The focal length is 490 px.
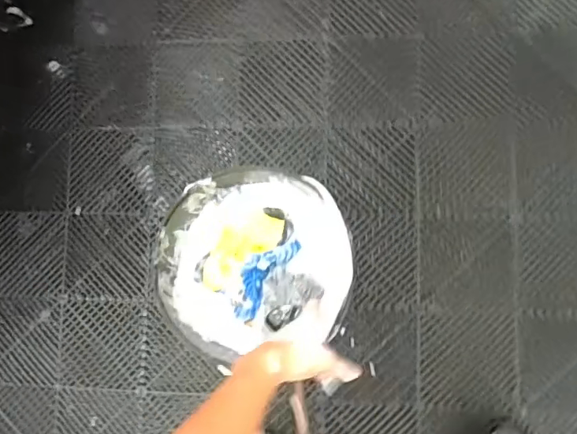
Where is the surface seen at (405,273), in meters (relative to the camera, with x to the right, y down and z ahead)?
(0.241, 0.117, 1.026)

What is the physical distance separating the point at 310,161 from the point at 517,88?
1.460ft

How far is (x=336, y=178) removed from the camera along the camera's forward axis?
41.66 inches

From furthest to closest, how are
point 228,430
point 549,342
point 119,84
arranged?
1. point 119,84
2. point 549,342
3. point 228,430

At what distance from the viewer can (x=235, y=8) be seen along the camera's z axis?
1.11 m

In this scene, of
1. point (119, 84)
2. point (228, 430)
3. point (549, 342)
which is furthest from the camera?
point (119, 84)

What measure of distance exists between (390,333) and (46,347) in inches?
29.61

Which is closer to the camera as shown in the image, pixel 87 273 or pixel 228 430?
pixel 228 430

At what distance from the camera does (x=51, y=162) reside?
1085mm

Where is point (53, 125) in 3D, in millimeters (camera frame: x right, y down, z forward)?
(-530, -205, 1089)

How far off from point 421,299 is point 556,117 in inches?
18.03

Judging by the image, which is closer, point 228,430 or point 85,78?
point 228,430

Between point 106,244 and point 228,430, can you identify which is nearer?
point 228,430

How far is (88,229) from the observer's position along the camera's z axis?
1084 millimetres

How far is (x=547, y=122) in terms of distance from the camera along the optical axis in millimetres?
1034

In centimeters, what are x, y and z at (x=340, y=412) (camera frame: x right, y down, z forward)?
(10.7, 40.2, 100.2)

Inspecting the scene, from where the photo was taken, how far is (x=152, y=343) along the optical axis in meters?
1.05

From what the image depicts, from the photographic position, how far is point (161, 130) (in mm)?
1100

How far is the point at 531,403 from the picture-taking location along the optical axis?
3.244ft

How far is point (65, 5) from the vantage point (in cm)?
111.9

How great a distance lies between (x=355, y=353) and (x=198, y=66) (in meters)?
0.71

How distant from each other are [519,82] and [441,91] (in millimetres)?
152

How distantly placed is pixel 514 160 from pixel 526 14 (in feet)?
0.99
